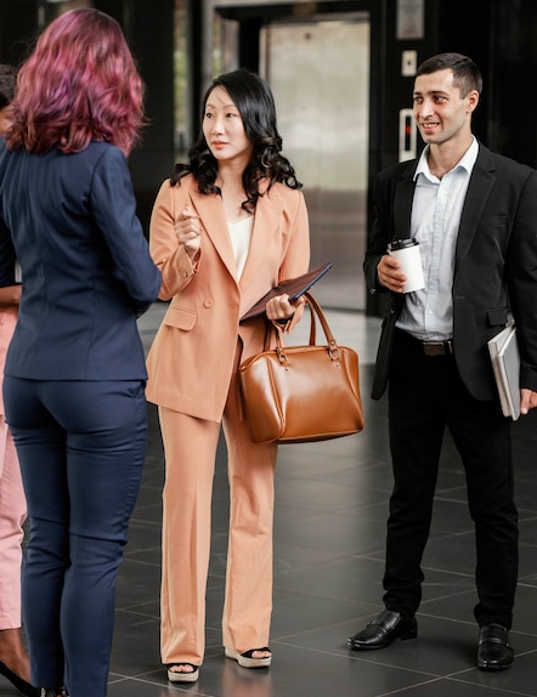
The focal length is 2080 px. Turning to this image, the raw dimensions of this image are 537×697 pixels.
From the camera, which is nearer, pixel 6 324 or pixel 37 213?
pixel 37 213

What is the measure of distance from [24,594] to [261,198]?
165 centimetres

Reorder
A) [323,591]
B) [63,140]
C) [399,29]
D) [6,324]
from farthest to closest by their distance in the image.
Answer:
[399,29] > [323,591] > [6,324] > [63,140]

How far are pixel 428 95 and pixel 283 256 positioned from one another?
68cm

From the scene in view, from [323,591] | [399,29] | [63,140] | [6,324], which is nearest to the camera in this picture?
[63,140]

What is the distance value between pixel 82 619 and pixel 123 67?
1.35m

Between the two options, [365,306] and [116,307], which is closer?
[116,307]

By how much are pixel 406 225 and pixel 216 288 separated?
753 millimetres

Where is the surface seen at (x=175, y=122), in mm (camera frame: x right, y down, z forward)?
(-942, -2298, 21090)

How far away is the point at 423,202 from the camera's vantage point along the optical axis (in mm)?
6618

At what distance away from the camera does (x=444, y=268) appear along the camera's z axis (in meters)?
6.52

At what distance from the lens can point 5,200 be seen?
5.00m

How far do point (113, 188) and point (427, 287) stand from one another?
6.36 feet

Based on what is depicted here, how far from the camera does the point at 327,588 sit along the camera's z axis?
7.60 m

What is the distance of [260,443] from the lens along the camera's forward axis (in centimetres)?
628

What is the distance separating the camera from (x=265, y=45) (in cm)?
2044

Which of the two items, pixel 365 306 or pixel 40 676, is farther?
pixel 365 306

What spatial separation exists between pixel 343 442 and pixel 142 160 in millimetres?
10017

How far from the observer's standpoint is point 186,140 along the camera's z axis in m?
21.2

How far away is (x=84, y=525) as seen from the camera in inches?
200

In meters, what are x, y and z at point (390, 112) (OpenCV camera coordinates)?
(1.11, -2.15, 18.89)

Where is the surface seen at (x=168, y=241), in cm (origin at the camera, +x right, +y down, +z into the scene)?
(-30, -32, 619)

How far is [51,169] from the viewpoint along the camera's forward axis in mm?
4861
